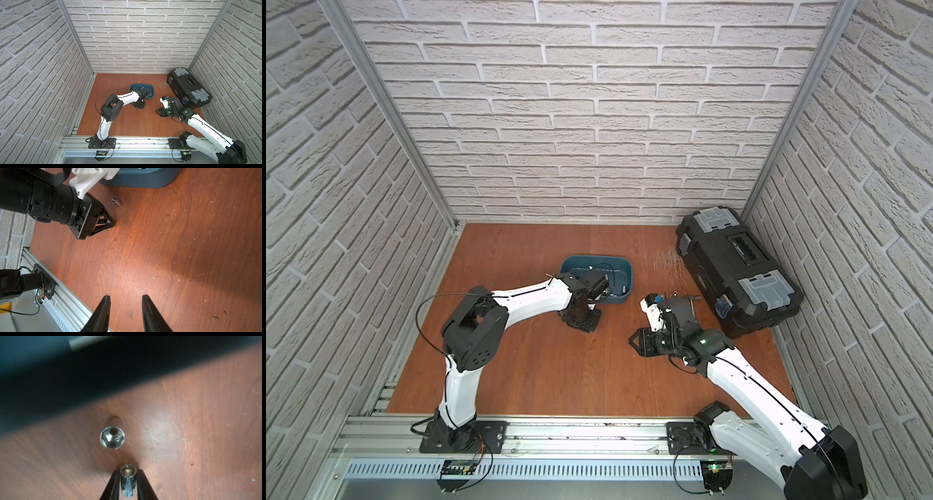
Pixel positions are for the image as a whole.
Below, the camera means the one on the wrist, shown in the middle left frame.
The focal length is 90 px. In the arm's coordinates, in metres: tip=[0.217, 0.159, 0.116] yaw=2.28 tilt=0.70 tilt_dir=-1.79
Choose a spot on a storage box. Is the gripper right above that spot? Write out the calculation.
Storage box: pixel (142, 180)
Where the gripper would land: (151, 279)
Gap right in the image ≈ -0.007 m
Gap up in the image ≈ 0.177 m
Image right, in the arm's axes = (cos(yaw), sin(yaw)) = (cos(2.28), sin(2.28)) = (-0.651, 0.759)
Image up, in the arm's axes = (-sin(yaw), cos(yaw)) = (-0.759, -0.651)
Move = gap right * image right + gap up * image up = -0.007 * (-0.651, 0.759) + 0.177 * (-0.759, -0.651) = (-0.130, -0.121) m
New position = tip + move = (0.217, 0.159) + (-0.130, -0.121) = (0.087, 0.038) m
Distance to move = sqrt((-0.130)^2 + (-0.121)^2) = 0.178 m
Lined up (within 0.02 m)? 0.178 >= 0.02, so no
